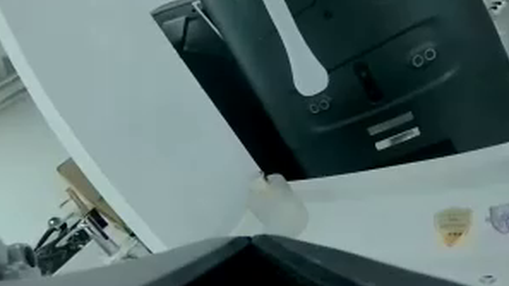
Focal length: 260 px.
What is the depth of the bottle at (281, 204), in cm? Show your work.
Physical span ~ 6.5 cm
Edge pixels: (258, 221), (295, 195)
Span in pixels = sqrt((295 - 258)**2 + (221 - 195)**2) = 45 px
Distance = focal length * physical span / span in pixels = 260 * 6.5 / 45 = 37.6 cm
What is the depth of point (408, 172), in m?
0.28
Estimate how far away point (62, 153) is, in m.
2.92
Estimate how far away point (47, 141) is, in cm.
284.7
